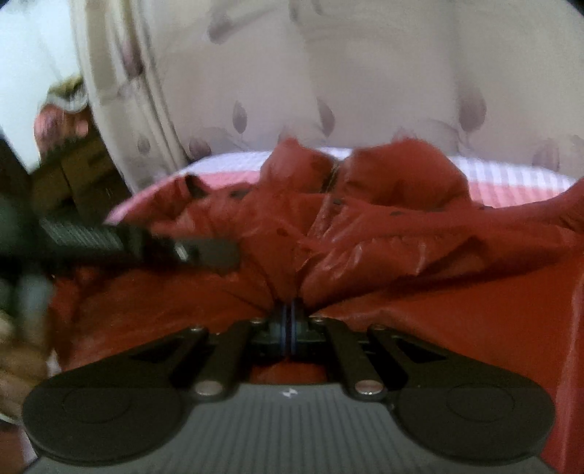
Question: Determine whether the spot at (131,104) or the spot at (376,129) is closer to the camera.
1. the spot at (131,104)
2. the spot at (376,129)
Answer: 2

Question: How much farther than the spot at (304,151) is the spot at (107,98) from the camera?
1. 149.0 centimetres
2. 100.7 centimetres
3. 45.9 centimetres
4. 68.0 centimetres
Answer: 3

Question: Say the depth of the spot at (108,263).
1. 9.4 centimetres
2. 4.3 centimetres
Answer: 1

